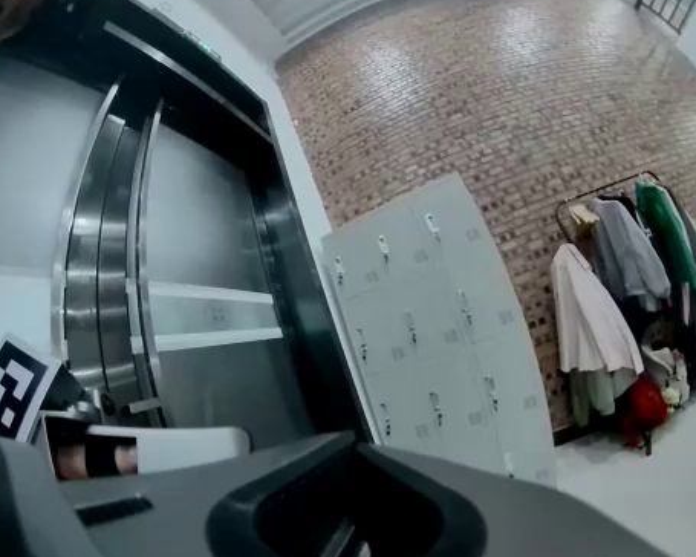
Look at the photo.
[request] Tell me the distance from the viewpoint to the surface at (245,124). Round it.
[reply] 1.31 m from the camera.
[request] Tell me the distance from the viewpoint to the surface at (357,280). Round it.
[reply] 1.31 m from the camera.
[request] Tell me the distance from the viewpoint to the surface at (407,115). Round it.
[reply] 1.83 m from the camera.
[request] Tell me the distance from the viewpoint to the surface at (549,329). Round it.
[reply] 1.17 m from the camera.
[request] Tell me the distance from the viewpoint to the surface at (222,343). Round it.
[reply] 0.83 m from the camera.
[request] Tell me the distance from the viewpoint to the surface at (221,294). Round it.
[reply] 0.93 m from the camera.
